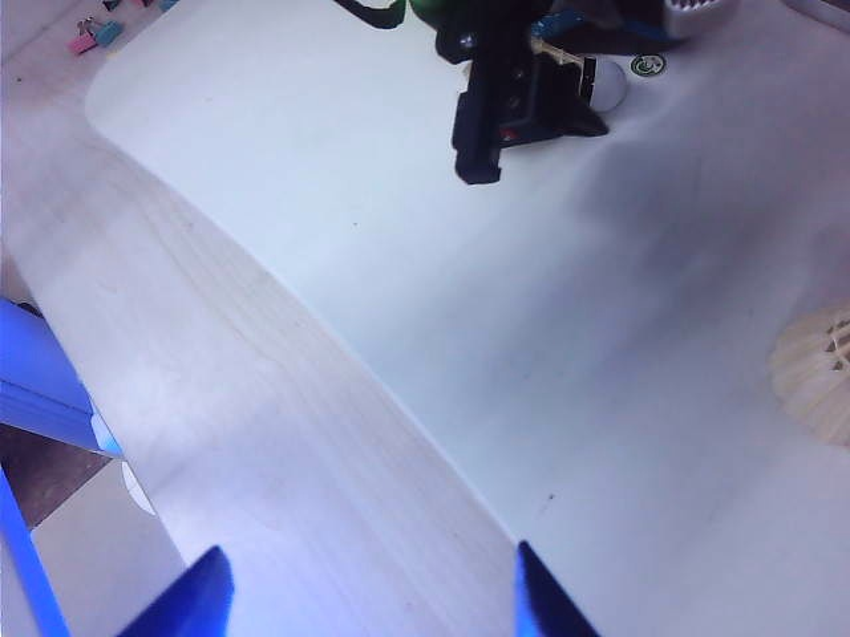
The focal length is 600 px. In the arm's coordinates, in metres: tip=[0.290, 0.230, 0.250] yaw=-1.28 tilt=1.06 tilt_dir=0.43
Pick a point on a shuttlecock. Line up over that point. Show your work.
Shuttlecock: pixel (810, 364)
Going straight down, the gripper lands at: (515, 609)
Gap right in the picture: about 0.124 m
Gap up in the picture: about 0.091 m
Picture right, in the arm's axes = (cos(yaw), sin(yaw)) = (cos(-1.28), sin(-1.28)) = (0.287, -0.958)
Picture up, in the arm's axes = (-sin(yaw), cos(yaw)) = (0.958, 0.287)
Move = gap right * picture right + gap up * picture up = 0.124 * (0.287, -0.958) + 0.091 * (0.958, 0.287) = (0.123, -0.093) m
Target = tip + move = (0.290, 0.230) + (0.123, -0.093) = (0.413, 0.137) m
Length of the move = sqrt(0.123^2 + (-0.093)^2) = 0.154 m
Lined up already (within 0.02 m)? 0.154 >= 0.02, so no
